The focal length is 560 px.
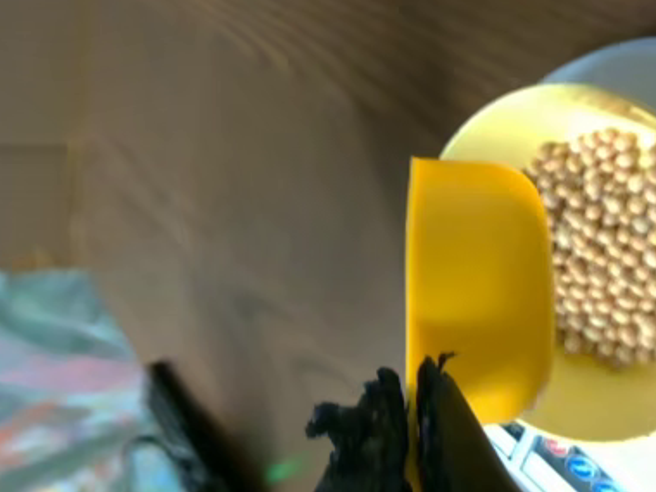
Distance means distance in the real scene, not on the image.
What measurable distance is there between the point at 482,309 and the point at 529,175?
127 millimetres

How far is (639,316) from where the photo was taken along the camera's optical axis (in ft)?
0.634

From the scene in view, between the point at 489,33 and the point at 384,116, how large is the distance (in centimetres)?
9.0

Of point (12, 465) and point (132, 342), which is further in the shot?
point (12, 465)

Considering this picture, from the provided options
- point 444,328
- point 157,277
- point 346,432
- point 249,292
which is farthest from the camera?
point 157,277

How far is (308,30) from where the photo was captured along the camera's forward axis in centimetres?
40.5

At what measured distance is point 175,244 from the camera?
2.088 ft

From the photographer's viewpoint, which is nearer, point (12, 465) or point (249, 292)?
point (249, 292)

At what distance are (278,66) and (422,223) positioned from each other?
354 mm

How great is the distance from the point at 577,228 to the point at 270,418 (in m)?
0.377

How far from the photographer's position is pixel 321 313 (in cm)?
43.1

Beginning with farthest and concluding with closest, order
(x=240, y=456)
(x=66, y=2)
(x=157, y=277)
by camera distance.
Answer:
1. (x=66, y=2)
2. (x=157, y=277)
3. (x=240, y=456)

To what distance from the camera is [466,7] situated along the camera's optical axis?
292mm

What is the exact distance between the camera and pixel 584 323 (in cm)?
21.1

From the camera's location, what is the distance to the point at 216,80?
52.1 centimetres

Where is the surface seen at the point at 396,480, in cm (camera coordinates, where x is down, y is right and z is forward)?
(2.8, 0.8, 6.7)

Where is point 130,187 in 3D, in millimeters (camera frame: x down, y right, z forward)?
(-74, -242, 724)

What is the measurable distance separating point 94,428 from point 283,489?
0.791 metres

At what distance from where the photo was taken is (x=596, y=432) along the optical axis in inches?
6.99

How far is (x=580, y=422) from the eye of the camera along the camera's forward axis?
186 millimetres

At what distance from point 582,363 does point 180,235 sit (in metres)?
0.486

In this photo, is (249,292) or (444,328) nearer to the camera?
(444,328)

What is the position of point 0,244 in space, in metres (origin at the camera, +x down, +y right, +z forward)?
(-0.004, -0.486, 0.898)
